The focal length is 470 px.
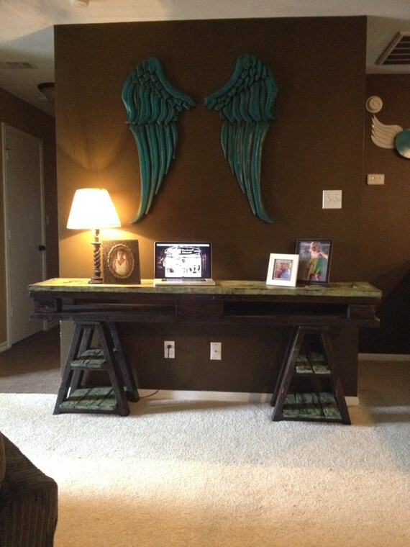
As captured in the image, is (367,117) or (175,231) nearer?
(175,231)

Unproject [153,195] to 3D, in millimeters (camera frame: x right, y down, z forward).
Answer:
(-319, -484, 2895)

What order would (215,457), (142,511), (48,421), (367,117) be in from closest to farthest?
1. (142,511)
2. (215,457)
3. (48,421)
4. (367,117)

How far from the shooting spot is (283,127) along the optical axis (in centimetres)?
282

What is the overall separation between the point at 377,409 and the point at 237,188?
1.60m

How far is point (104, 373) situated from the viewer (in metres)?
3.07

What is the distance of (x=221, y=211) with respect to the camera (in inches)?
114

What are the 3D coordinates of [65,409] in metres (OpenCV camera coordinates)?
(-0.82, 0.80, 2.75)

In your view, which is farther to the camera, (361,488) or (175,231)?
(175,231)

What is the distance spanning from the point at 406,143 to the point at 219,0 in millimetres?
2018

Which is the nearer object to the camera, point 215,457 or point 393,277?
point 215,457

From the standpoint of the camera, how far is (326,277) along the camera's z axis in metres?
2.64

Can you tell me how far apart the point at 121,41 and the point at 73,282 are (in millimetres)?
1502

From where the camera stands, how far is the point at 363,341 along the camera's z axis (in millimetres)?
3986

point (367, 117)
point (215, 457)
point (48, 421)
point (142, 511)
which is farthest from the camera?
point (367, 117)

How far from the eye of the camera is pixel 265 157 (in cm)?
285

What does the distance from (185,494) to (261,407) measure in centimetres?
103

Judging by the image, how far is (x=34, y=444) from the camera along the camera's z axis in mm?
2387

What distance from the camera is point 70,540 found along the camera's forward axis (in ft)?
5.49

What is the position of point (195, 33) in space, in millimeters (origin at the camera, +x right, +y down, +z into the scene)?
(-58, -1441, 2805)

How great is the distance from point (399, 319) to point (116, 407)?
2502mm

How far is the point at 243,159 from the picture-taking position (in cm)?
282

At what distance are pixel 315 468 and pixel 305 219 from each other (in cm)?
142
